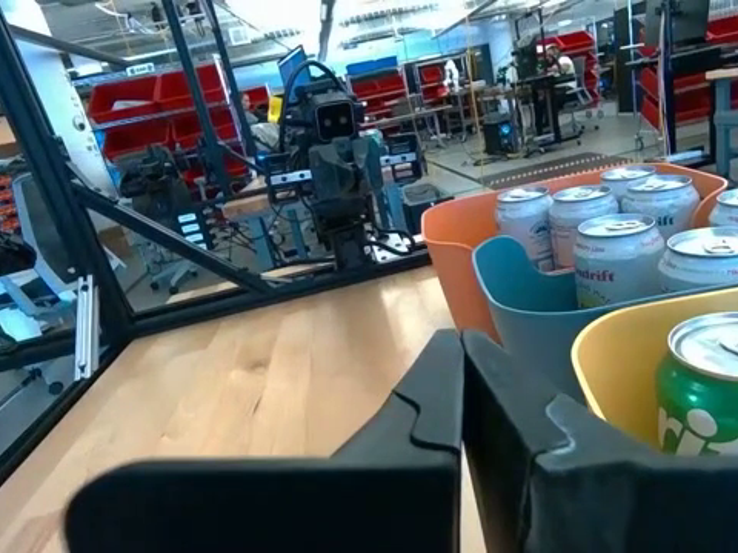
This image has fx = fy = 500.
Prompt: Quick one: pixel (328, 240) nearer the lens than pixel (282, 364)?
Response: no

Prompt: Estimate the distance between the camera and pixel (214, 447). [cm]
Response: Depth: 43.3 centimeters.

Prompt: For this photo, is pixel (698, 51) or pixel (528, 326) closer to the camera?
Response: Pixel (528, 326) is nearer.

